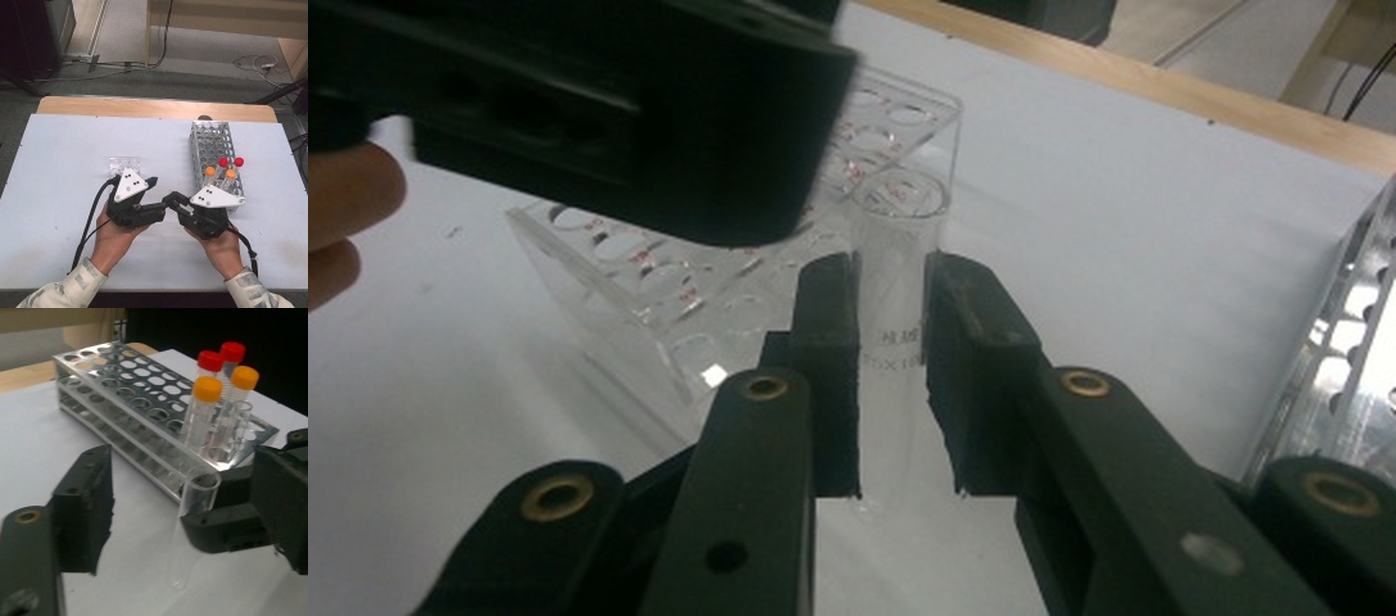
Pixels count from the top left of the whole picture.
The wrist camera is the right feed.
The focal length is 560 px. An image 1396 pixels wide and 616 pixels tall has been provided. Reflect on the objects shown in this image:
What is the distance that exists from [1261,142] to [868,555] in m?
0.336

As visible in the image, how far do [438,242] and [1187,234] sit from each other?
377mm

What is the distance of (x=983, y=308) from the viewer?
8.3 centimetres

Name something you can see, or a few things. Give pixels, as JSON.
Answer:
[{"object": "clear test tube", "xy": [891, 319]}]

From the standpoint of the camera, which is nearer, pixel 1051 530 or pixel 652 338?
pixel 1051 530

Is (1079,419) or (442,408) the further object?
(442,408)

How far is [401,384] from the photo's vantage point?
8.79 inches

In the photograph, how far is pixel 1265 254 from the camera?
0.872ft

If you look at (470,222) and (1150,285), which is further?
(470,222)

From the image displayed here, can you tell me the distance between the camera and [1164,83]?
0.422 m

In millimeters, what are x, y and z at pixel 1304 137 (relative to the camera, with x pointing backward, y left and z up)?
(-371, -304, 114)

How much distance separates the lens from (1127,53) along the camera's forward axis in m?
2.007

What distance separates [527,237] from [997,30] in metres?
0.451

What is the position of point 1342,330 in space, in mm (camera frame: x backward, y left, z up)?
(-179, -159, -7)

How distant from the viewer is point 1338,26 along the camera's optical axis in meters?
1.152

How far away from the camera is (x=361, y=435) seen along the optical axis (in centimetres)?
20.8

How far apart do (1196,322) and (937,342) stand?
20.0 cm

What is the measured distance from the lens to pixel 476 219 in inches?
11.53
